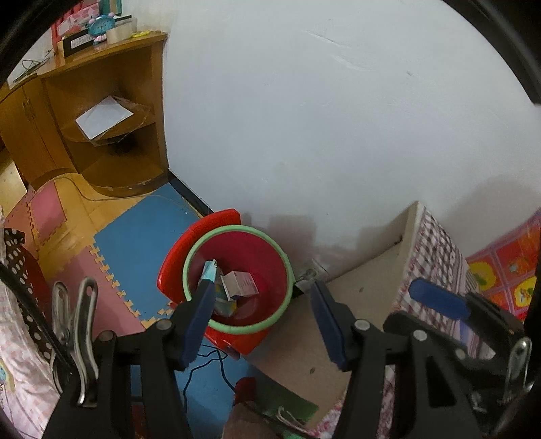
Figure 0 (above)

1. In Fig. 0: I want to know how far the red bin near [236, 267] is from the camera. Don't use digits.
sixty-four centimetres
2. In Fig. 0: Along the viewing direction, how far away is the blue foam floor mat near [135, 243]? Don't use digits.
eighty-six centimetres
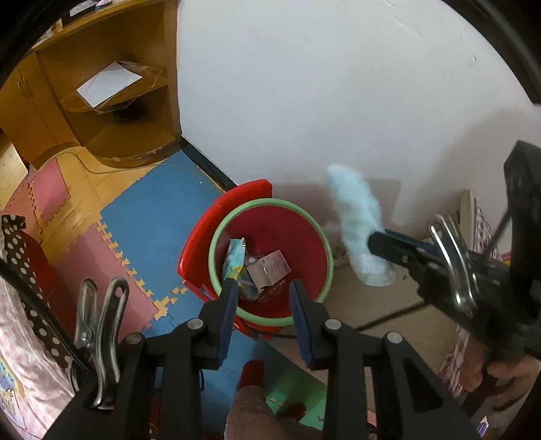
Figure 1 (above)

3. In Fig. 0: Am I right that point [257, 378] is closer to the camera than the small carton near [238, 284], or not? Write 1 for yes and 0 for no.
0
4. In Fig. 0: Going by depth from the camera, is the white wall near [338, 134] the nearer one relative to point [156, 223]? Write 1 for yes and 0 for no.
1
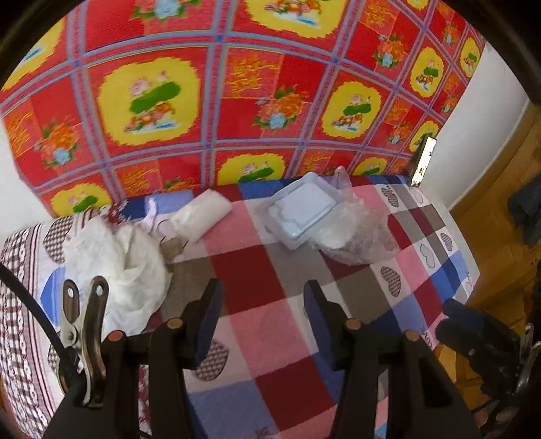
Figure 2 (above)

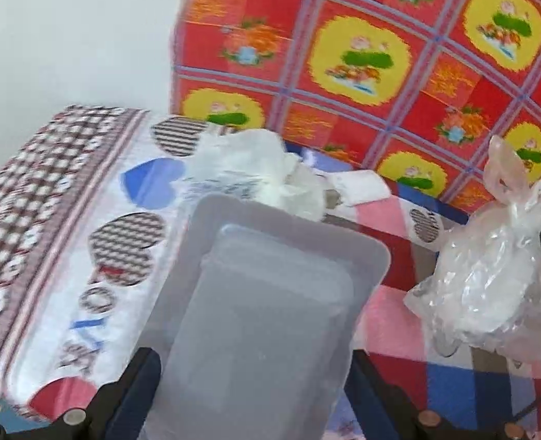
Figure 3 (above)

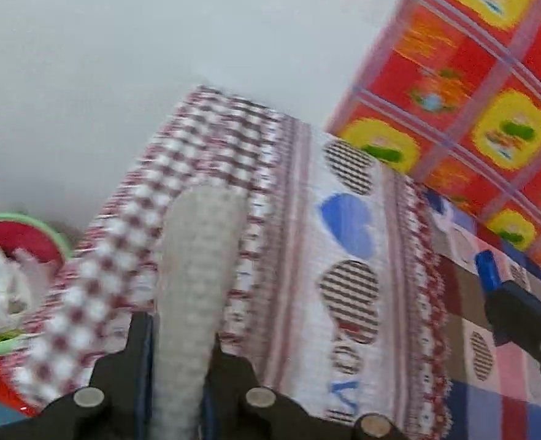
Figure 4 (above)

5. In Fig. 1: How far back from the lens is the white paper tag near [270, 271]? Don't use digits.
fifty-three centimetres
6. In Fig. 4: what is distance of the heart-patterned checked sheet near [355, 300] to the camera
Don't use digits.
thirty-three centimetres
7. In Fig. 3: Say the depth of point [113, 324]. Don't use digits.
twenty-two centimetres
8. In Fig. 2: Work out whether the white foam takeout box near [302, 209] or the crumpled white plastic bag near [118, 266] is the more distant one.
the white foam takeout box
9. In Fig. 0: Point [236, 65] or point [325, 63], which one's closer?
point [325, 63]
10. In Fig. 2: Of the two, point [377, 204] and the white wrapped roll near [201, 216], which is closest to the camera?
the white wrapped roll near [201, 216]
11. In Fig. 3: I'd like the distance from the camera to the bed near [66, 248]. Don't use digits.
twenty-five centimetres
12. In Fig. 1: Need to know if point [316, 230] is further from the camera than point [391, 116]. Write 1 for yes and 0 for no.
1
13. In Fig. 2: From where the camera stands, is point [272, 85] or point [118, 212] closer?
point [272, 85]
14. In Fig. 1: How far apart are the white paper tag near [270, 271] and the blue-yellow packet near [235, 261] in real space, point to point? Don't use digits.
thirteen centimetres
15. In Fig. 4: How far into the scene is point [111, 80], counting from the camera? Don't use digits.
forty-six centimetres
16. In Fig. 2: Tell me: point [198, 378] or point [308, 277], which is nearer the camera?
point [198, 378]
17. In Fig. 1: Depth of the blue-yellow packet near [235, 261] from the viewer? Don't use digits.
forty-three centimetres
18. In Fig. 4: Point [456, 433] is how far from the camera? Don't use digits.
twenty-nine centimetres
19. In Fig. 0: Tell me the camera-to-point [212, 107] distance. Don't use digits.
fifty centimetres
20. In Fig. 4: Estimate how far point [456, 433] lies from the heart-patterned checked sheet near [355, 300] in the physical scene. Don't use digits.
eighteen centimetres
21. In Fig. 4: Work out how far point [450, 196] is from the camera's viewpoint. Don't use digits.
fifty-two centimetres
